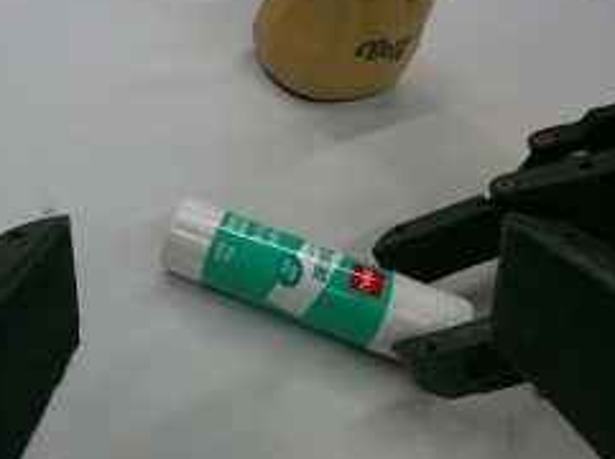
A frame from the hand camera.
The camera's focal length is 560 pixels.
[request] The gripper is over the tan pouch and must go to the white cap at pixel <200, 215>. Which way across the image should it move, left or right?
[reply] left
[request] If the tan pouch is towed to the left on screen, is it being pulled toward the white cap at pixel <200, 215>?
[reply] yes
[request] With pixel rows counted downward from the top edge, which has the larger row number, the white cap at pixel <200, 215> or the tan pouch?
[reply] the white cap
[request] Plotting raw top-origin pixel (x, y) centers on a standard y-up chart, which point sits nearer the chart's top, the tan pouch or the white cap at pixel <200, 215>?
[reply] the white cap
